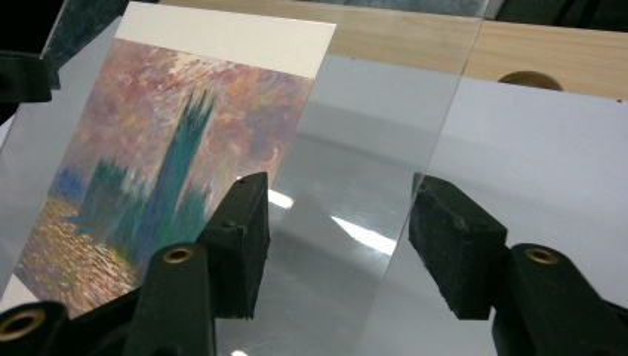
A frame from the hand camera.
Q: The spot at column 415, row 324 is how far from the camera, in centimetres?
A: 18.3 cm
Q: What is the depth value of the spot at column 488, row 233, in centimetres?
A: 6.8 cm
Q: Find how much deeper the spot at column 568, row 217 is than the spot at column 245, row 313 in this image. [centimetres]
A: 11.6 cm
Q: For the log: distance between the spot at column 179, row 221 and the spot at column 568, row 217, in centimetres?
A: 21.5 cm
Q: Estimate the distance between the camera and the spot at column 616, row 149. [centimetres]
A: 20.1 cm
